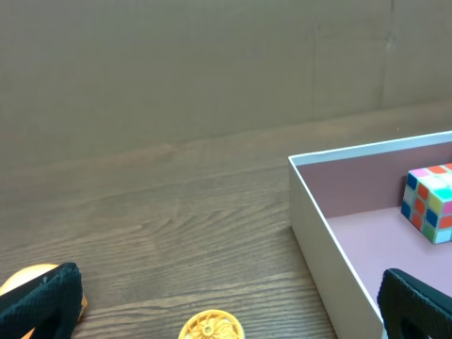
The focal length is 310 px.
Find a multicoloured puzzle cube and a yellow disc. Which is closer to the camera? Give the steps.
Multicoloured puzzle cube: pixel (450, 197), depth ≈ 28.2 cm
Yellow disc: pixel (214, 324), depth ≈ 23.9 cm
Compare the depths: 23.9 < 28.2
Answer: yellow disc
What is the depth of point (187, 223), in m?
0.388
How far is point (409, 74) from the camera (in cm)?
60.1
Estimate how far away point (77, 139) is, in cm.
58.6
